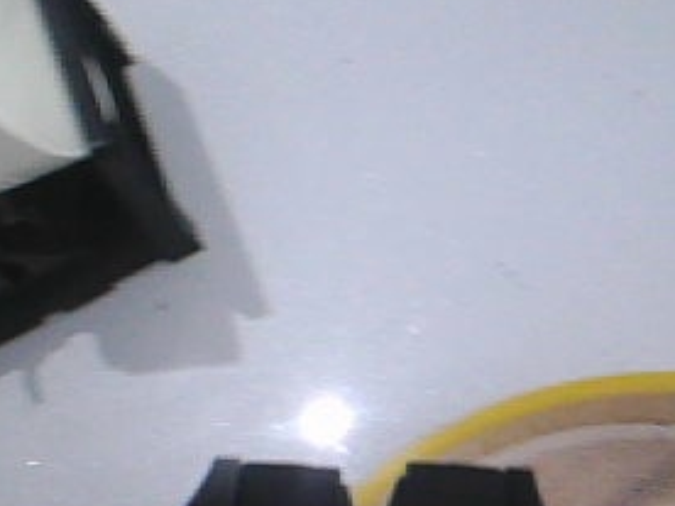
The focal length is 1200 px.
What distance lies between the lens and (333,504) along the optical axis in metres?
0.107

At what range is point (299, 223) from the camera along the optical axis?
475mm

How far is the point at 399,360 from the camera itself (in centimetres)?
43.5

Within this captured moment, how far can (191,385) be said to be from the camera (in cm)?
45.8

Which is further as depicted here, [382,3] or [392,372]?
[382,3]

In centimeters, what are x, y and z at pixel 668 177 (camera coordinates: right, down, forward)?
(12.1, -2.8, 43.5)

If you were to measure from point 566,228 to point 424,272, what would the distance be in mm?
55

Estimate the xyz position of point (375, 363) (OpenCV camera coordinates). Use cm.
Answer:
(1.4, 4.0, 43.8)

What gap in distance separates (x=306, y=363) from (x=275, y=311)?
0.086ft

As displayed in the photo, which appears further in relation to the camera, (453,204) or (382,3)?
(382,3)

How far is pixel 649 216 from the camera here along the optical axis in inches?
16.95

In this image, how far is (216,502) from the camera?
0.104m

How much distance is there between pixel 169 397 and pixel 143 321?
36 mm

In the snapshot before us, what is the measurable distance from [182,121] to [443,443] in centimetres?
26.7

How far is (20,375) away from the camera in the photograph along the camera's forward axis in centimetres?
48.4

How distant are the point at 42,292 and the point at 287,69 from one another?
138 mm

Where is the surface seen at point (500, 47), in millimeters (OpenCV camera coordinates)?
(65, -83, 483)

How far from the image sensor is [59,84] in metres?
0.441

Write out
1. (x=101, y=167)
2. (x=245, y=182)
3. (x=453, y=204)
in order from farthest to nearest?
(x=245, y=182) > (x=453, y=204) > (x=101, y=167)

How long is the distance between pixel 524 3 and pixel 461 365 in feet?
0.517

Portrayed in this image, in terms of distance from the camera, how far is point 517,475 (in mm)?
113

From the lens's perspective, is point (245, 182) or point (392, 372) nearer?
point (392, 372)

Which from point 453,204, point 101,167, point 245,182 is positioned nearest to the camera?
point 101,167
